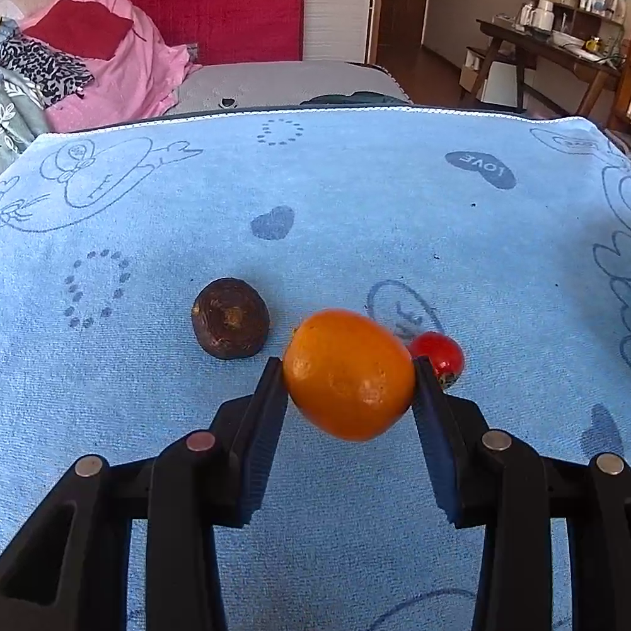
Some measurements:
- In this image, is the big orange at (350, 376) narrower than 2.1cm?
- no
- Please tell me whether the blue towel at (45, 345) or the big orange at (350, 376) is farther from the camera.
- the blue towel
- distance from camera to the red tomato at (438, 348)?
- ~17.8cm
